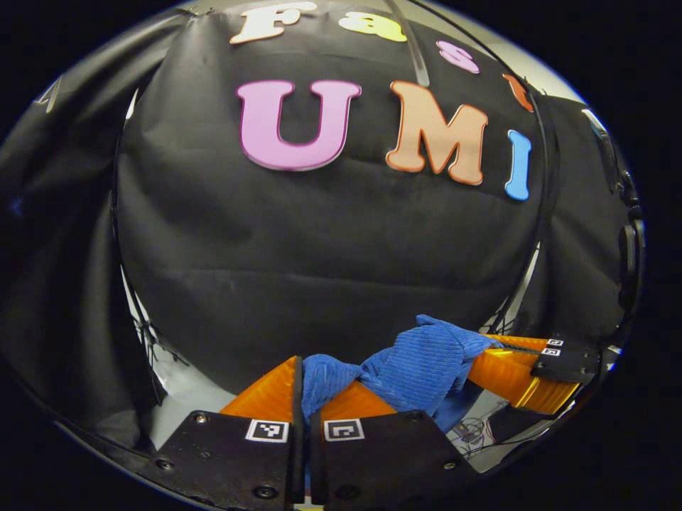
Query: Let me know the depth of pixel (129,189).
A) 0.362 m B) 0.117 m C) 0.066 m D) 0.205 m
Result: A)
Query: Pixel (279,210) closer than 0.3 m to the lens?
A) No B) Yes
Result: A)
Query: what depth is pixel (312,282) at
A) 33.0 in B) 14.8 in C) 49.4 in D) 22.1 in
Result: D)
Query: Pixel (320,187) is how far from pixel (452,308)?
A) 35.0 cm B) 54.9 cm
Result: B)
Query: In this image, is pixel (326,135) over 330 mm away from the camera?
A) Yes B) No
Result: A)
